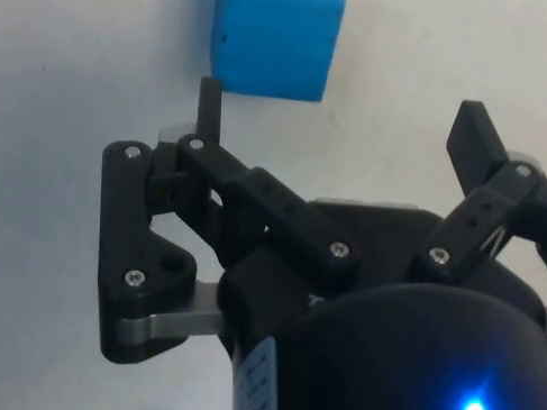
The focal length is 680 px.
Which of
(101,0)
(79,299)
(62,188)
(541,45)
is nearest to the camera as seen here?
(101,0)

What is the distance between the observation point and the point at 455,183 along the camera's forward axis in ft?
1.332

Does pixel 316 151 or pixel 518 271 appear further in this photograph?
pixel 518 271

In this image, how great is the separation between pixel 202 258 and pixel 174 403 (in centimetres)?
13.8

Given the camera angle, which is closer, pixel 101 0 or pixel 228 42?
pixel 228 42

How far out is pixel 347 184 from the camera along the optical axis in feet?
1.315

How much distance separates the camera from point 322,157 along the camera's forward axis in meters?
0.389

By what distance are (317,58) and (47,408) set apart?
346mm

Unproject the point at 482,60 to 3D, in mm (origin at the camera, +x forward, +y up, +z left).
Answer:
(361, 76, -109)

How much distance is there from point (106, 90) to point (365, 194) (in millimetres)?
160

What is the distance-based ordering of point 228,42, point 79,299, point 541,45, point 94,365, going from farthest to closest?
point 94,365 → point 79,299 → point 541,45 → point 228,42

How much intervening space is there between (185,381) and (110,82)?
0.780ft

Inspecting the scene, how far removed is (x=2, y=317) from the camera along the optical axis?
0.444m

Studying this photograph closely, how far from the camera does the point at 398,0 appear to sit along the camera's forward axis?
1.108 feet

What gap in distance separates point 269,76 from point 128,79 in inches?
3.52

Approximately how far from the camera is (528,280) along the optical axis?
457 mm

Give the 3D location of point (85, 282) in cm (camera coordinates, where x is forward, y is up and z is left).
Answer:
(43.2, -4.9, 11.9)

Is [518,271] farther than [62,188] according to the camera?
Yes

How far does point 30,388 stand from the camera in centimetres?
48.6

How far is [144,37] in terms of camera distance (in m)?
0.340

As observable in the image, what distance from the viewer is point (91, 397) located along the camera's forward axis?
0.496m

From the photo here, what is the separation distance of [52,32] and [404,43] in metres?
0.177

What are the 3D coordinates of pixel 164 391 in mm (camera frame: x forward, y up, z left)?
(498, -136, 79)
